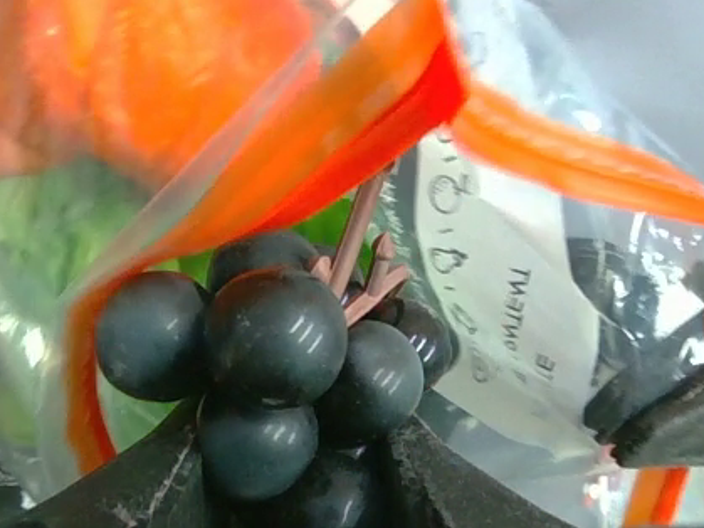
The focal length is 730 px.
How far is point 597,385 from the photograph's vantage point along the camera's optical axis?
0.472 ft

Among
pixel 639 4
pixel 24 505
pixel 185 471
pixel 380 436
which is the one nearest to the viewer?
pixel 185 471

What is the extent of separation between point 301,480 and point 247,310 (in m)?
0.029

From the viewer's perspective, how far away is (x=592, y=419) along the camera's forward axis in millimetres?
147

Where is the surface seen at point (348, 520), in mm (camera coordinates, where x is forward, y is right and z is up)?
(108, -1, -39)

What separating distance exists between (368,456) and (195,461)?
29 millimetres

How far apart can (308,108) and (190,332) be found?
3.8cm

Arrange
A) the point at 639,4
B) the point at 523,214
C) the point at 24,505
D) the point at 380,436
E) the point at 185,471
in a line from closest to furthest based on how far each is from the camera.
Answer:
1. the point at 185,471
2. the point at 380,436
3. the point at 523,214
4. the point at 24,505
5. the point at 639,4

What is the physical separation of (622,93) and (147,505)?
0.673 m

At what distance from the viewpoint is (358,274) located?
0.133m

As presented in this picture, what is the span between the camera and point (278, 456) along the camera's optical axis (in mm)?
104

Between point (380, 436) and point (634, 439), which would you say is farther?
point (634, 439)

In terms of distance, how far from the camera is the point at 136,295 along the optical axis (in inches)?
4.28

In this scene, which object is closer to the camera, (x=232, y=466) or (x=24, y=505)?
(x=232, y=466)

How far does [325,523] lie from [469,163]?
0.070m

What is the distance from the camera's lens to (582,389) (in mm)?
145

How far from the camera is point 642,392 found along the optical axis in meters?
0.143

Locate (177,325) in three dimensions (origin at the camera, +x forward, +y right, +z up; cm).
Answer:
(10.7, -2.6, -0.9)

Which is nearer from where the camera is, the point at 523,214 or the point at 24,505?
the point at 523,214

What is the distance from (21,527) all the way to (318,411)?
5.0 centimetres

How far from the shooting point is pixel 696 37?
1.986ft

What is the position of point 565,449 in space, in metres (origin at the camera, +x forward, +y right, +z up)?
(0.159, 0.046, -0.041)

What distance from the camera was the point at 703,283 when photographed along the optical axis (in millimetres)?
138
